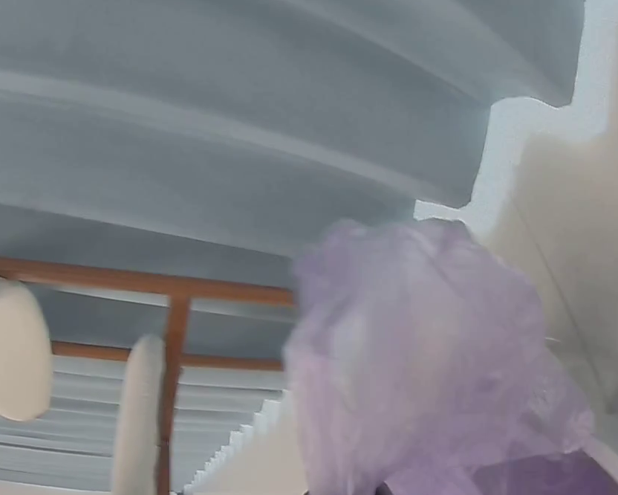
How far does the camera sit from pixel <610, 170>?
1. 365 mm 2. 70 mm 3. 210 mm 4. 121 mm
1

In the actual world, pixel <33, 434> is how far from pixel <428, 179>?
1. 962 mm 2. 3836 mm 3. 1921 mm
3

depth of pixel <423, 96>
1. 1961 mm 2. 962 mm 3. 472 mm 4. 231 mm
3

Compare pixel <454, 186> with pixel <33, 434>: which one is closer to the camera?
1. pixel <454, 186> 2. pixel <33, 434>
1

